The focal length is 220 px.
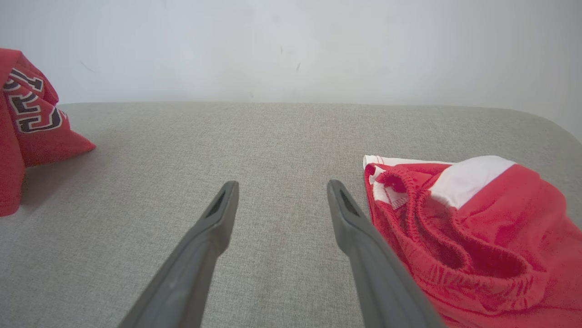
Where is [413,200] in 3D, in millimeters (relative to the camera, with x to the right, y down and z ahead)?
(94, 29, 169)

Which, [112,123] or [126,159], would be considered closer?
[126,159]

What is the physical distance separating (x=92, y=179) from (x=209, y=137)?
0.472ft

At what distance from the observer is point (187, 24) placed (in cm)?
43.5

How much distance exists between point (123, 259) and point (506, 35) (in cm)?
61.7

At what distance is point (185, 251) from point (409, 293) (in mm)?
65

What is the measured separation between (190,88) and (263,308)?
1.741ft

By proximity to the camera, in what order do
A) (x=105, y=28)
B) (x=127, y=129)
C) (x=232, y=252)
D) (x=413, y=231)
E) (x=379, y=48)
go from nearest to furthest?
(x=413, y=231), (x=232, y=252), (x=127, y=129), (x=379, y=48), (x=105, y=28)

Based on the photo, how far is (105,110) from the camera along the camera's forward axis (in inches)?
15.87

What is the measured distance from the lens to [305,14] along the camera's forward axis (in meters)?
0.391

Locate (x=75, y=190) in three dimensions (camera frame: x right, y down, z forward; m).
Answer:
(-0.248, 0.032, 0.248)

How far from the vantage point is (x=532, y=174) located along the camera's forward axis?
7.14 inches

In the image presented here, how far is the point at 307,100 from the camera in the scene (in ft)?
1.684

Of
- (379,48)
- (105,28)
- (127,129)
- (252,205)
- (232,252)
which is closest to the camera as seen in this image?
(232,252)

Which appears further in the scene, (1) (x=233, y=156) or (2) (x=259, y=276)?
(1) (x=233, y=156)

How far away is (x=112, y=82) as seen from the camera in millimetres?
569

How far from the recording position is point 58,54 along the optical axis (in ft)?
1.757

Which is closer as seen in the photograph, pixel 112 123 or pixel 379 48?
pixel 112 123

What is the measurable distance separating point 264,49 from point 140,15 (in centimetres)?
26.4

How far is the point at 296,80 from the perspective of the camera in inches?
19.09

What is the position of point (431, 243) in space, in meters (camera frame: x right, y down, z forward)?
(0.104, 0.059, 0.161)

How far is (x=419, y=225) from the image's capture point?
17.0 centimetres
